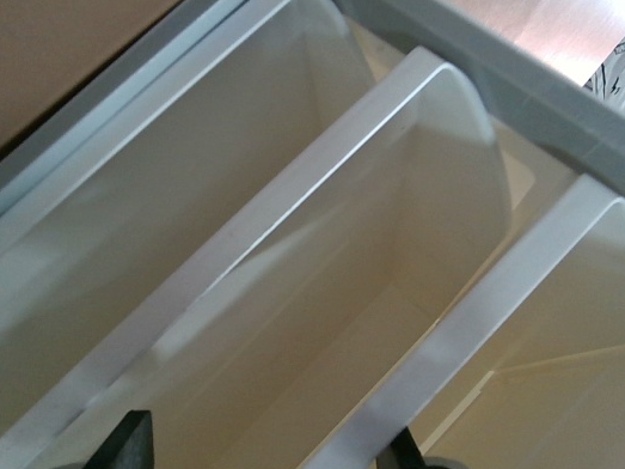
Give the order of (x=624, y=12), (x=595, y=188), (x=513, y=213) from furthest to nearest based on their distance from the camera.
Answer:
(x=624, y=12) > (x=513, y=213) > (x=595, y=188)

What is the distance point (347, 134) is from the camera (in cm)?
15.1

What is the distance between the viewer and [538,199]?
18.6 cm

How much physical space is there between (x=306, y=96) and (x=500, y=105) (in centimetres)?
9.1

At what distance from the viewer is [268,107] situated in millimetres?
209

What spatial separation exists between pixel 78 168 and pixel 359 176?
0.12 metres

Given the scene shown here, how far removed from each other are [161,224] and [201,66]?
0.07m

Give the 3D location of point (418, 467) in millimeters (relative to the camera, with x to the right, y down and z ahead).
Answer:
(27, 58, 115)

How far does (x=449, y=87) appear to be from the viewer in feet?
0.55

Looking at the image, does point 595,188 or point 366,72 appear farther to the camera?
point 366,72

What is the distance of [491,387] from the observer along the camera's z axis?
0.36 meters

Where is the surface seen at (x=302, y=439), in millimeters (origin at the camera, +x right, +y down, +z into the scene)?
(-8, 168, 373)

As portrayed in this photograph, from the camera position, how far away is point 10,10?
0.443 feet

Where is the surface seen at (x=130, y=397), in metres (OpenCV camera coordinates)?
(-0.069, 0.062, 0.172)

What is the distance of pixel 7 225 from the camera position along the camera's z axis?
6.18 inches

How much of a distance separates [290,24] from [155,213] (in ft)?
0.32

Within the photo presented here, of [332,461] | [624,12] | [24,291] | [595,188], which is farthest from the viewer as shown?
[624,12]

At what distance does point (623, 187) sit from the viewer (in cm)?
15.3

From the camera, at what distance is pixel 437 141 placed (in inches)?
7.68

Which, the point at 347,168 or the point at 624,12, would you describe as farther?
the point at 624,12
